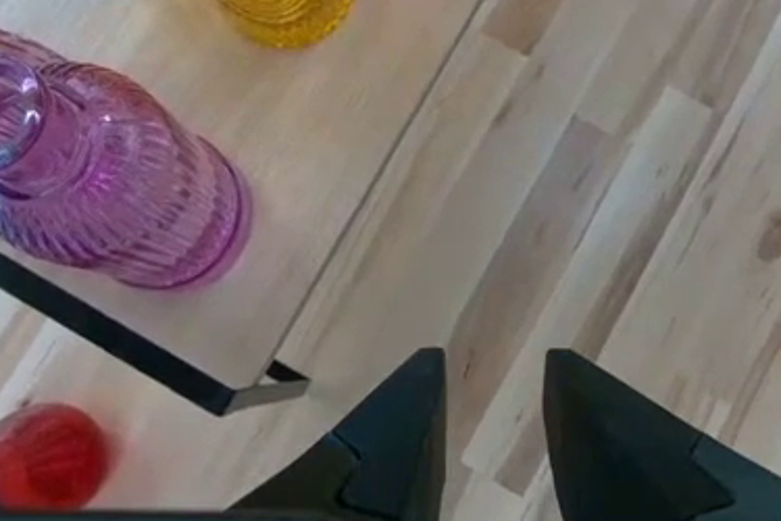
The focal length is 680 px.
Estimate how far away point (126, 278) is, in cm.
23.4
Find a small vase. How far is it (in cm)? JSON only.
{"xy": [107, 192], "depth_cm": 18.7}
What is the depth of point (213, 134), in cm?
28.7
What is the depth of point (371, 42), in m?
0.294
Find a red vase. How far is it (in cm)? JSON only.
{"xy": [36, 467], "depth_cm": 34.4}
